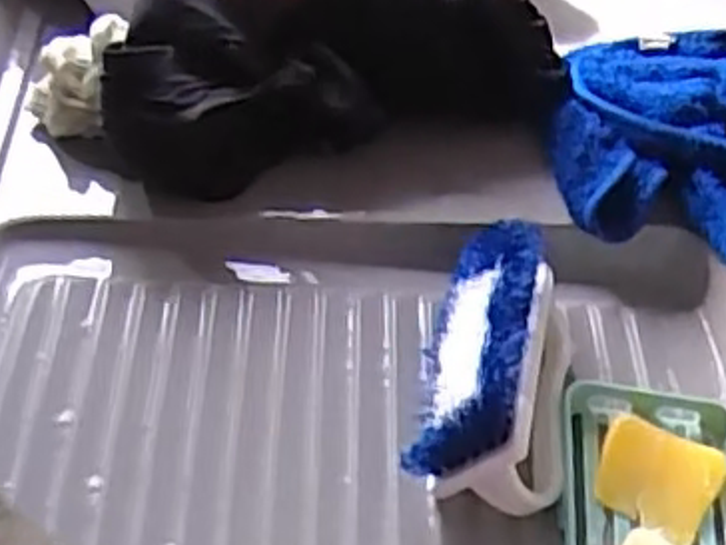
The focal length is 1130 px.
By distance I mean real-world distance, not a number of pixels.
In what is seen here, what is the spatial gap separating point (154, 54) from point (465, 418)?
0.875 feet

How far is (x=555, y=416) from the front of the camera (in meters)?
0.577

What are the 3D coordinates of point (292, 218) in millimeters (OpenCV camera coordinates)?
(-41, -32, 667)

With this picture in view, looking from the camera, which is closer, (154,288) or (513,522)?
(513,522)

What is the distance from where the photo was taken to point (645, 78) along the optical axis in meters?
0.709

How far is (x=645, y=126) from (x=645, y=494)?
0.744 ft

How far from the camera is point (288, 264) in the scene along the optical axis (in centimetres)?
64.6

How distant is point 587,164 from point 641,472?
0.194 m

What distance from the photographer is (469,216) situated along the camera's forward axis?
665 mm

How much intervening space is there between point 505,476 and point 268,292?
179 mm

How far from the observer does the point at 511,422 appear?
513 millimetres

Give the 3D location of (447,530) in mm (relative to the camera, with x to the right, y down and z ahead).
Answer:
(40, 121, 545)

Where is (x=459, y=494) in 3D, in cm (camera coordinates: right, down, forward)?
(4.6, 10.5, 54.9)

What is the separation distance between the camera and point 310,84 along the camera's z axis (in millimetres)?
654

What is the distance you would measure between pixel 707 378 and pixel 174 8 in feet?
1.208

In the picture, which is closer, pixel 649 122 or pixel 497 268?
pixel 497 268

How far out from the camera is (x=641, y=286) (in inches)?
26.95

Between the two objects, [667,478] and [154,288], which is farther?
[154,288]

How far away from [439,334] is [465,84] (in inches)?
7.14

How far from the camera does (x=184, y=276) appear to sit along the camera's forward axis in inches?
25.37

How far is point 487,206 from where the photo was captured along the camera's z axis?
2.202 feet
